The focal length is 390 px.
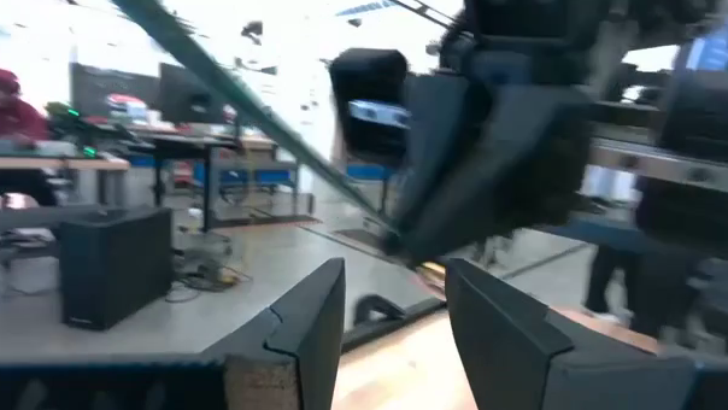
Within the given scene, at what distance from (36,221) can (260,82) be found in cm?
376.5

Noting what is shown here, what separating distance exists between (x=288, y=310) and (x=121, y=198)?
2.847 metres

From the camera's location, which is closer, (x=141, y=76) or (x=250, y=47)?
(x=141, y=76)

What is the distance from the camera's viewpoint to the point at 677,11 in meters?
0.213

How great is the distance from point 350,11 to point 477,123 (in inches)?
215.78

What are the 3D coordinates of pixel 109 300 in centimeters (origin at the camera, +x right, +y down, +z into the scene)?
(-132.2, 49.7, 199.3)

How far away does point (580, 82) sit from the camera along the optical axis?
0.170 meters

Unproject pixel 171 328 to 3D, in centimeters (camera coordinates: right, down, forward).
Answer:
(-104.4, 67.1, 209.5)

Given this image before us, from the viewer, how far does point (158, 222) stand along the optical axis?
7.602 ft

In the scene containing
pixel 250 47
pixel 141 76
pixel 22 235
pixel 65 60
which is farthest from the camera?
pixel 250 47

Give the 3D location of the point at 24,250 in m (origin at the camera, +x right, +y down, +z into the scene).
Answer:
(-2.019, 0.269, 2.281)

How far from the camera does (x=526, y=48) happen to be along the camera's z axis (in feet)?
0.553

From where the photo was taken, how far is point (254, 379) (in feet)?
0.135

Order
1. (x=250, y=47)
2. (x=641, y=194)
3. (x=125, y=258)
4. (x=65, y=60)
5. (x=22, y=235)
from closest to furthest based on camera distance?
(x=641, y=194), (x=125, y=258), (x=22, y=235), (x=65, y=60), (x=250, y=47)

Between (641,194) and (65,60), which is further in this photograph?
(65,60)

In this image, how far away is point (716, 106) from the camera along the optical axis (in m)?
0.128

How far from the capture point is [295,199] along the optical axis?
5241 mm

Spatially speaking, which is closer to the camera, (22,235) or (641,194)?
(641,194)

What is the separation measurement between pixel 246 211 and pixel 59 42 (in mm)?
2588

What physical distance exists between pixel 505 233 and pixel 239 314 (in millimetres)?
2408

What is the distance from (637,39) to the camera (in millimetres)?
226

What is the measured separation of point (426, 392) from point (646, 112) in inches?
14.67

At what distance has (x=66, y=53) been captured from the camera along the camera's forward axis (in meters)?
4.020
